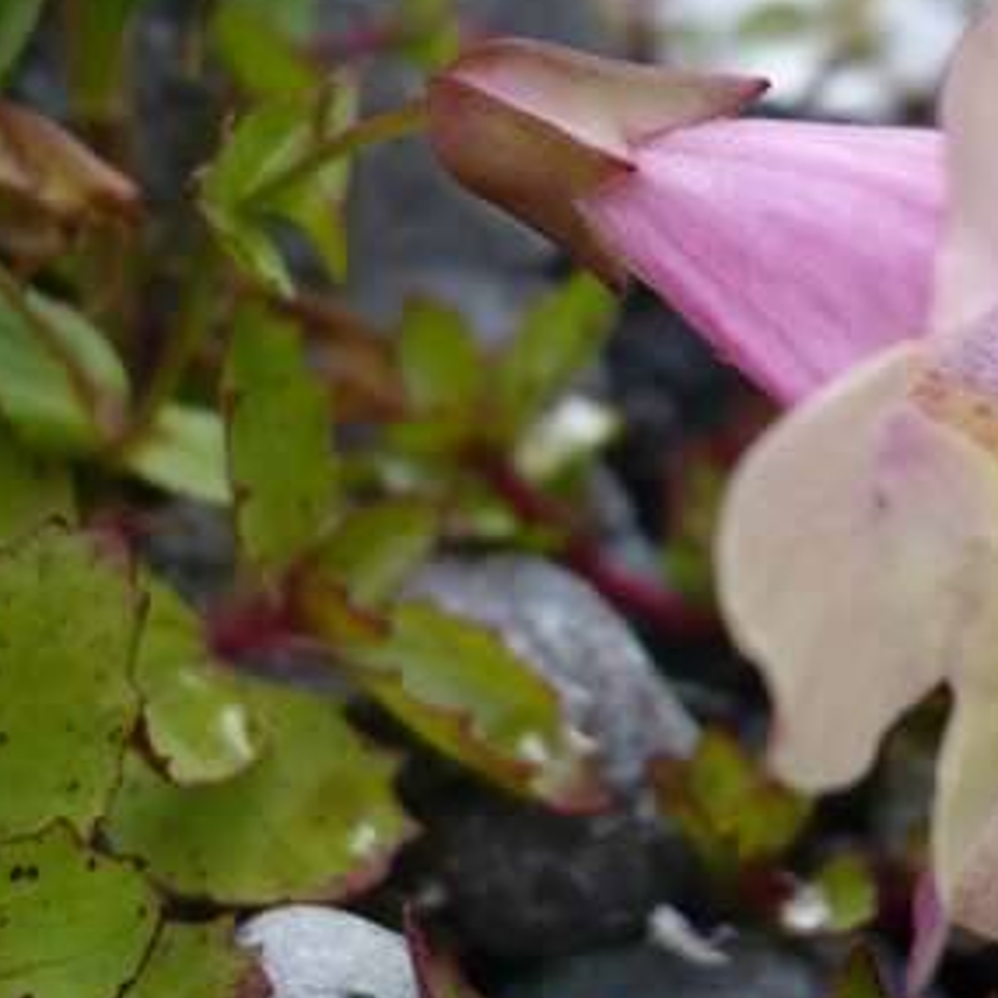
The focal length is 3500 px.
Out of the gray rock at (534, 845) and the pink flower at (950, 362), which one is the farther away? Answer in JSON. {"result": "gray rock"}
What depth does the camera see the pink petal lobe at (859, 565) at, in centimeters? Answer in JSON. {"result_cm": 10.1}
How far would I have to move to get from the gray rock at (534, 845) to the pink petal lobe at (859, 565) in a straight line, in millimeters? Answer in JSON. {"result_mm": 47}
